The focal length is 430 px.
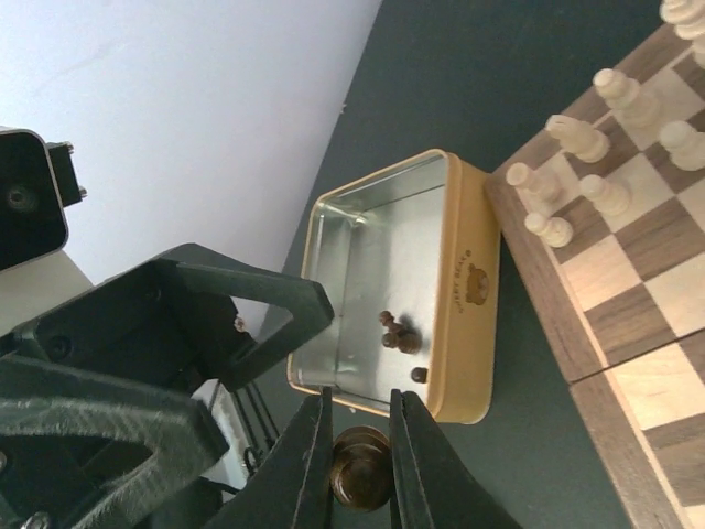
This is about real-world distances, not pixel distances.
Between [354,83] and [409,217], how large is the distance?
24.6 centimetres

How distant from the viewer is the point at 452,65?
388 millimetres

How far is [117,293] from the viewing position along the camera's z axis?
0.16m

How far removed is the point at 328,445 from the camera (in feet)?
0.25

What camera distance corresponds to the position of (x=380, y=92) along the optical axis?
0.48 metres

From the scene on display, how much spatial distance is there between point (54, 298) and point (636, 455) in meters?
0.25

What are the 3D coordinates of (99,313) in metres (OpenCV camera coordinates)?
(-0.089, 0.017, 0.153)

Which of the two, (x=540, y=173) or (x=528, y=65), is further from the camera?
(x=528, y=65)

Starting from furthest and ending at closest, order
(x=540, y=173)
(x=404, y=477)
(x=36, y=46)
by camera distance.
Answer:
1. (x=36, y=46)
2. (x=540, y=173)
3. (x=404, y=477)

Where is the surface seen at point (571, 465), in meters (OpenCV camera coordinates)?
(0.121, 0.109, 0.232)

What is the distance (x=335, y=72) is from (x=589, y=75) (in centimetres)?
40.7

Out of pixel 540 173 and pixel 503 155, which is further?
pixel 503 155

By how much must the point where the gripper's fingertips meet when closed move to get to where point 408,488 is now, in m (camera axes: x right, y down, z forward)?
(0.006, -0.003, -0.037)

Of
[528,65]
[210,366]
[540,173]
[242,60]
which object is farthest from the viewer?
[242,60]

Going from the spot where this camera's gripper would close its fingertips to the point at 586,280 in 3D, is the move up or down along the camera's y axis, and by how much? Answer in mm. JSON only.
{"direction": "up", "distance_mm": 26}

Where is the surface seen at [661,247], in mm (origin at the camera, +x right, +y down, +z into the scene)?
(144, -8, 196)

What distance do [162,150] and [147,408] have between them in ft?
1.72

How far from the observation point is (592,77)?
270mm

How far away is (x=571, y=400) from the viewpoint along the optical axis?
23.9cm

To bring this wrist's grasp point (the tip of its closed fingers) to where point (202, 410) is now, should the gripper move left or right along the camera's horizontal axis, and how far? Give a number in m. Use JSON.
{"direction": "left", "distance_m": 0.035}

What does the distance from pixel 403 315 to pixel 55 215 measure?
0.888 ft

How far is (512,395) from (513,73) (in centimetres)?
23.5

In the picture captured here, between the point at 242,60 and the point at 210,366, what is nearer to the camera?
the point at 210,366

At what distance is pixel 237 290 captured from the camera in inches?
6.25

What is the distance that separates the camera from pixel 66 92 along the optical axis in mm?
485

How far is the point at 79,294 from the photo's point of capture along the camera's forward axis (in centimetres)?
15.2

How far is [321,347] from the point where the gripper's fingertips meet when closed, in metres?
0.33
